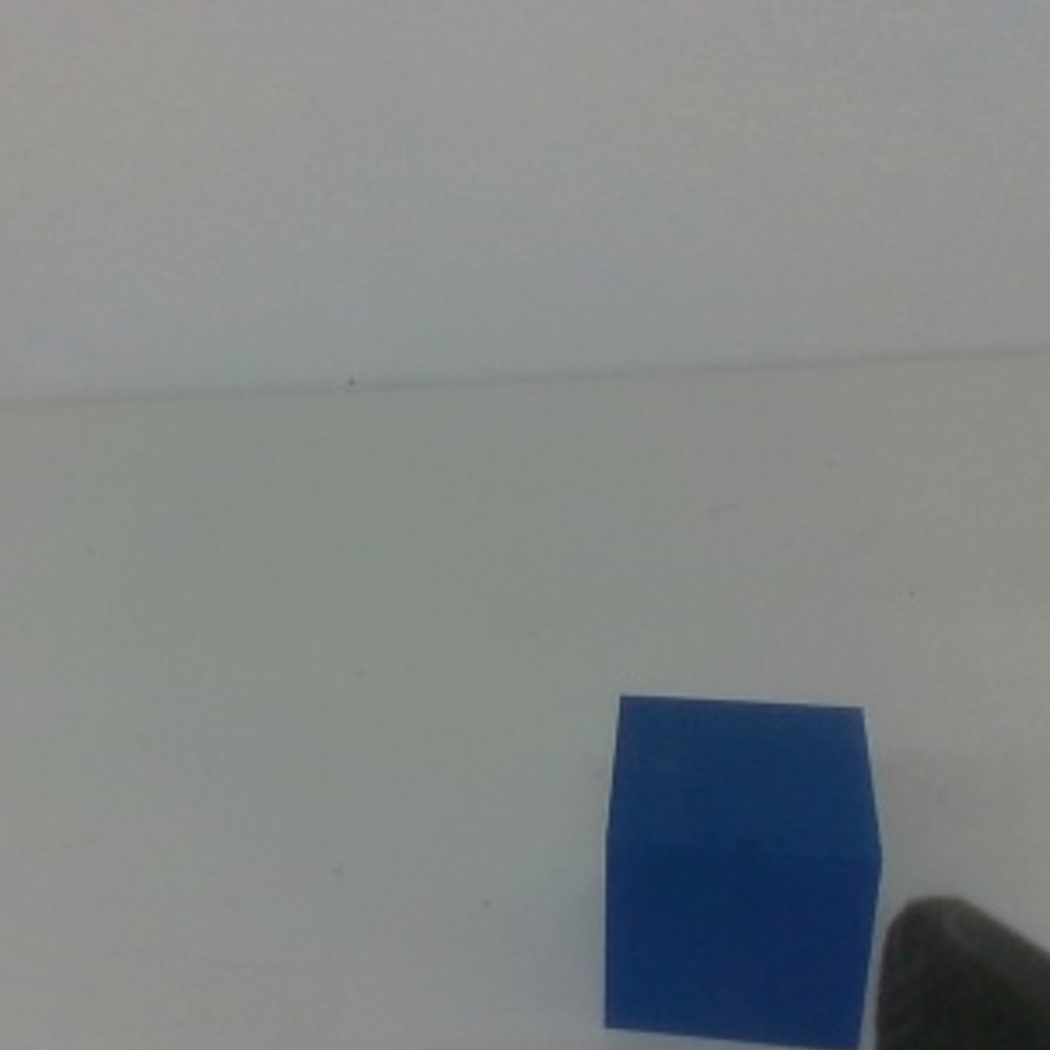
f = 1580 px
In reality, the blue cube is 5.0 cm wide.
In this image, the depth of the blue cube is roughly 30.3 cm.
